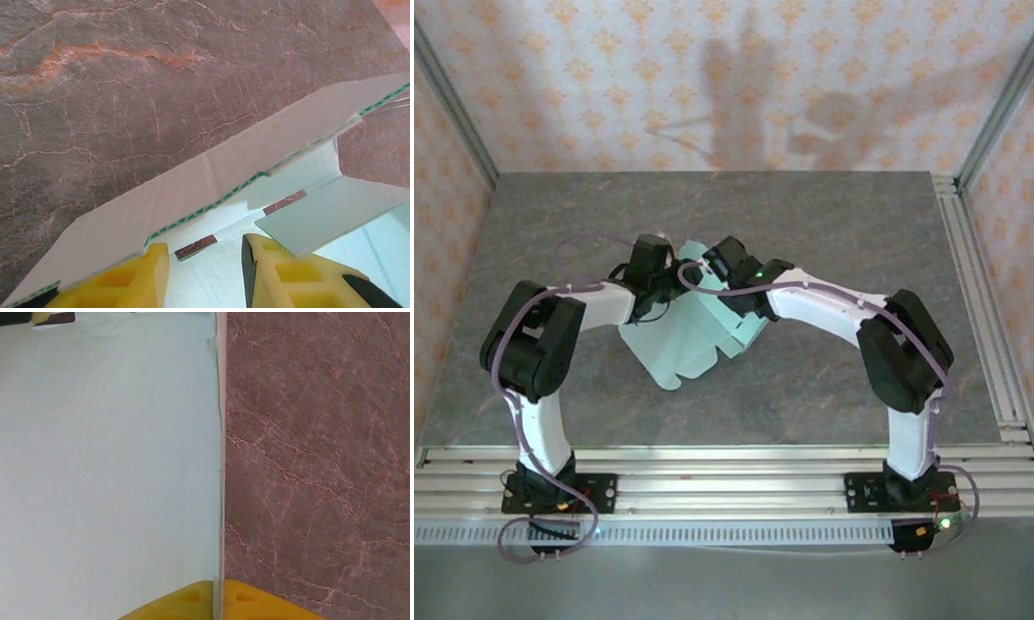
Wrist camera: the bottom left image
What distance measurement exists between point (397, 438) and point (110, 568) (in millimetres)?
234

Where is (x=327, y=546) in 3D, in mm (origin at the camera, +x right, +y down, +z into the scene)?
(83, 55, 215)

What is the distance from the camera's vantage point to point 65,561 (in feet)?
0.463

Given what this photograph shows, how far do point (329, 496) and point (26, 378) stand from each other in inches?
7.44

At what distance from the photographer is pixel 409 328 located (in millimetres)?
268

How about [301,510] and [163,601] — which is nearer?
[163,601]

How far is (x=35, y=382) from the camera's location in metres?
0.148

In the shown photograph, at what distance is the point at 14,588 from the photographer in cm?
13.7

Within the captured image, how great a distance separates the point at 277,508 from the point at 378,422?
115mm

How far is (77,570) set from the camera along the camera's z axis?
0.141m

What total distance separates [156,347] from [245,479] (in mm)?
87

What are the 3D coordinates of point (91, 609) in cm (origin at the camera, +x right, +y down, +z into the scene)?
(-4.9, 6.2, 14.0)

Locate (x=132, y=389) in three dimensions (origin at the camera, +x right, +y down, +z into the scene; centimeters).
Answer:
(-3.4, -3.6, 15.4)

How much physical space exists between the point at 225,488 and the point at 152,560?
0.061m

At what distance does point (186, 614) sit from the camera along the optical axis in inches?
2.82

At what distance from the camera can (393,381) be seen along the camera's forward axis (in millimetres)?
255

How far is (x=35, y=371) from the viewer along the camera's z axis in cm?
14.9

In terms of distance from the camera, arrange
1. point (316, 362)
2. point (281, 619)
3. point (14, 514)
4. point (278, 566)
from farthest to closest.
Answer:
point (316, 362) → point (278, 566) → point (14, 514) → point (281, 619)

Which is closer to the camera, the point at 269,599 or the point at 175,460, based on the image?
the point at 269,599

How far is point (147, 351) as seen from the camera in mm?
158

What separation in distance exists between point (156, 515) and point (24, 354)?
9.4 cm

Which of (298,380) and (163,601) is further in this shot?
(298,380)

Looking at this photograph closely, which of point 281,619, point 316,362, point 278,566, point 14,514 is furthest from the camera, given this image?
point 316,362
